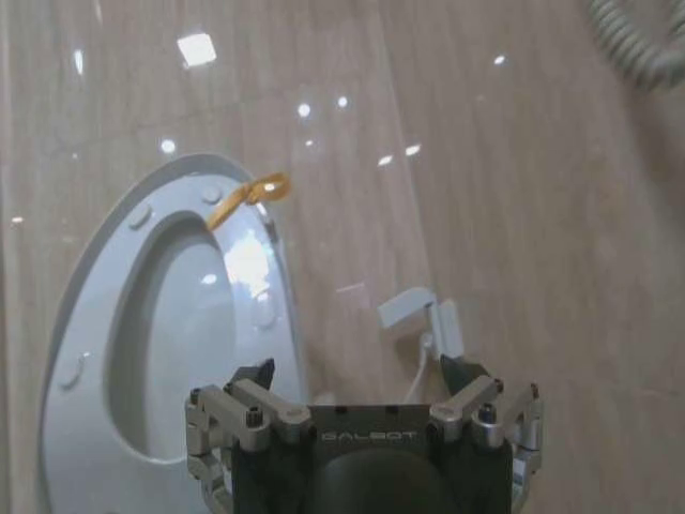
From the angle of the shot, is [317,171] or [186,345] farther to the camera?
[317,171]

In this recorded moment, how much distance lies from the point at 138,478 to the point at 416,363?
597 millimetres

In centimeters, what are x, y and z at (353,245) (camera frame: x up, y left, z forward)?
(3.4, -2.0, 90.4)

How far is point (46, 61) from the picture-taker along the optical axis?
958mm

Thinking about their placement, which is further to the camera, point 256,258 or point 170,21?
point 170,21

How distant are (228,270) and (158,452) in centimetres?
23.4

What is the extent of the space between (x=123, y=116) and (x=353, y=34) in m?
0.660

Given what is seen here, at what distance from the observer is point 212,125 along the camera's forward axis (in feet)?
3.106

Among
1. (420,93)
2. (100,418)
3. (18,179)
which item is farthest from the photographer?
(18,179)

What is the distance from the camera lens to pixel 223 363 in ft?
1.814

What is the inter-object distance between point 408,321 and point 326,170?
36.6 centimetres

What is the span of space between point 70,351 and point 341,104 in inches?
28.83

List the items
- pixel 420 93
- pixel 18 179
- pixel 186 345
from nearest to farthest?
pixel 186 345, pixel 420 93, pixel 18 179

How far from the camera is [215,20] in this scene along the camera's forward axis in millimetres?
985

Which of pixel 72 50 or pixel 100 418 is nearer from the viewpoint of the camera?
pixel 100 418

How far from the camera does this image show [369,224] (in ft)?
2.982

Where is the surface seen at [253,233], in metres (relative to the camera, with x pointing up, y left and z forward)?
(0.036, 0.151, 0.567)

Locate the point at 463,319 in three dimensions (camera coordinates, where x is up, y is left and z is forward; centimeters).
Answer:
(-8.0, -22.3, 65.6)

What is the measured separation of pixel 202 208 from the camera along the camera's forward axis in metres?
0.617

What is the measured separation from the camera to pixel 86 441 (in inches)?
18.98

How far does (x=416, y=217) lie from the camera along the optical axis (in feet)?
2.958

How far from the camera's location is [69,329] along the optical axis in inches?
22.43

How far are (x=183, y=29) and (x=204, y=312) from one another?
718 mm
